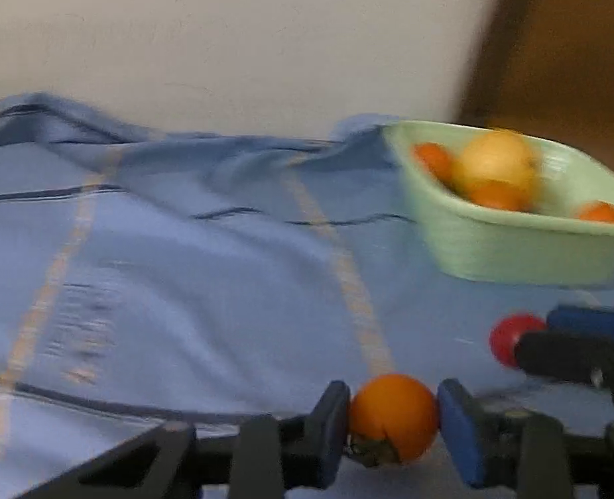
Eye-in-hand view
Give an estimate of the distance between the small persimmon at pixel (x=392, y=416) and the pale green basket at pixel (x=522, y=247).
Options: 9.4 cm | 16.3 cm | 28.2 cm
16.3 cm
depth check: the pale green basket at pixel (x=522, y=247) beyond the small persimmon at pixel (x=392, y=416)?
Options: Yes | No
Yes
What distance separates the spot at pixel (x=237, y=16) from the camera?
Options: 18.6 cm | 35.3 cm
35.3 cm
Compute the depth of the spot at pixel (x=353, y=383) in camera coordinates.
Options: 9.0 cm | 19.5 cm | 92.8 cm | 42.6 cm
19.5 cm
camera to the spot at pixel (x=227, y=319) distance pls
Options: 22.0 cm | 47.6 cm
22.0 cm
